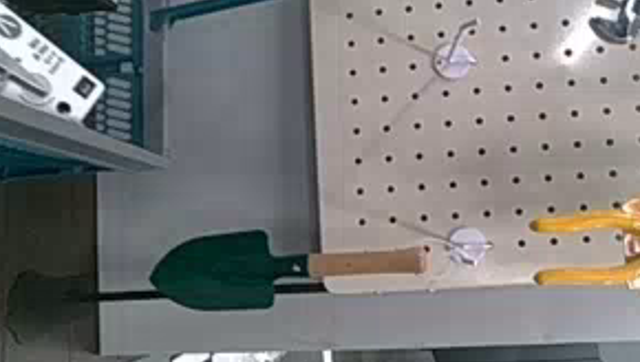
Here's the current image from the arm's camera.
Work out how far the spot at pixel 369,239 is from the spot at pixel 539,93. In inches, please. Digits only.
8.2

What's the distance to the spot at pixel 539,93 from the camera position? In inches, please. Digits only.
17.0

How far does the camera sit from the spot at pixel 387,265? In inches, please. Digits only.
13.8

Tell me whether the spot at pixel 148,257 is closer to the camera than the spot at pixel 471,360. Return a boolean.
true

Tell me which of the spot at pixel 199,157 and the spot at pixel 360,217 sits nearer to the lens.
spot at pixel 360,217

